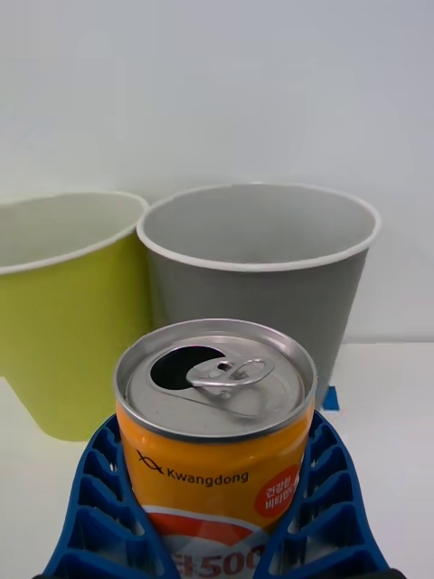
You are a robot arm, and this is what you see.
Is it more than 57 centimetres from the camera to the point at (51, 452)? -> no
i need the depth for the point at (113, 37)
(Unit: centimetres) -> 34.6 centimetres
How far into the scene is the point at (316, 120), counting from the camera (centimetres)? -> 36.2 centimetres
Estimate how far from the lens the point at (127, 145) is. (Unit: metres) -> 0.395 metres
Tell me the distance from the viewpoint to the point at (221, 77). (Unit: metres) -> 0.353 metres
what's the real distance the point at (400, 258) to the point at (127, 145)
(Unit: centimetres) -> 34.8 centimetres
